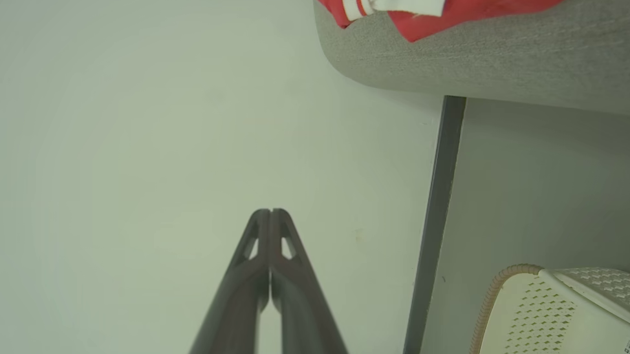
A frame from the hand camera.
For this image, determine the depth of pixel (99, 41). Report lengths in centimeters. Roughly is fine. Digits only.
47

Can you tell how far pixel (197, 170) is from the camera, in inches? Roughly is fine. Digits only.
23

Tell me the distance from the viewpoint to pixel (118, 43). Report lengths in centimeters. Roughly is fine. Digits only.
47

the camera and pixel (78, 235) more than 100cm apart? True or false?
false

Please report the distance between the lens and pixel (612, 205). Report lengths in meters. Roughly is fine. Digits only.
0.43

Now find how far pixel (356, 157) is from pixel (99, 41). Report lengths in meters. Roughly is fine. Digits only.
0.47

